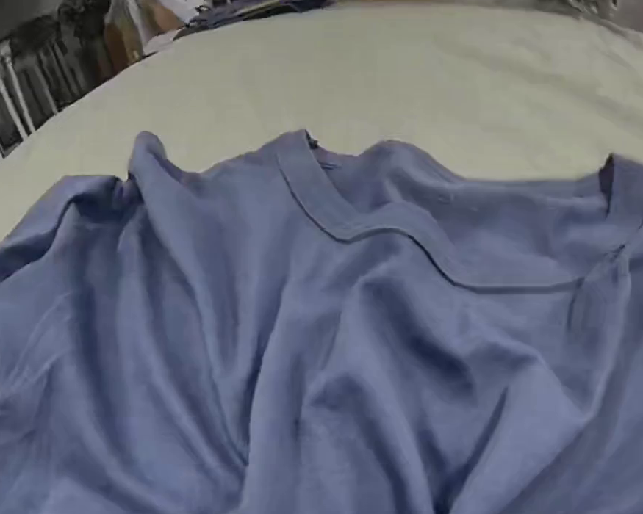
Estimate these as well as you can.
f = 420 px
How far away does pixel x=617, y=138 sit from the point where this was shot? 9.4 in
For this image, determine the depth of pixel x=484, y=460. 4.6 in
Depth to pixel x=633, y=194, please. 8.0 in
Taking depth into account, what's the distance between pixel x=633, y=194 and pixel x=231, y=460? 10.0 in
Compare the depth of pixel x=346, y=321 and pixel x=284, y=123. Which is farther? pixel x=284, y=123
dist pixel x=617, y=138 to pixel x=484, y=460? 9.8 in
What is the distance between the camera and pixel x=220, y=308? 7.4 in
